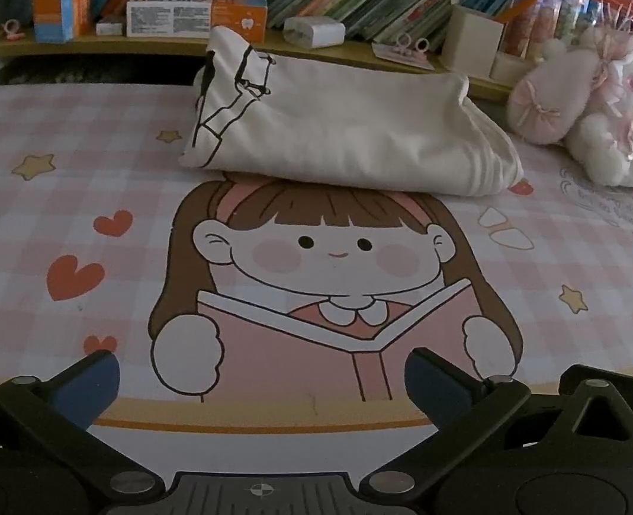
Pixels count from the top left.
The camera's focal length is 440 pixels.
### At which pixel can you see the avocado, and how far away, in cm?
not in view

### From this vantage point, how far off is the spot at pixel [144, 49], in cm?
38.8 centimetres

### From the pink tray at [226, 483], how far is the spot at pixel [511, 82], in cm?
no pink tray in view

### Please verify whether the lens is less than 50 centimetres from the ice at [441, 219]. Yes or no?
not found

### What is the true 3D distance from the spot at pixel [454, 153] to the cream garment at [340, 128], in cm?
8.8 centimetres

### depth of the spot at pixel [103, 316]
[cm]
20.2 centimetres

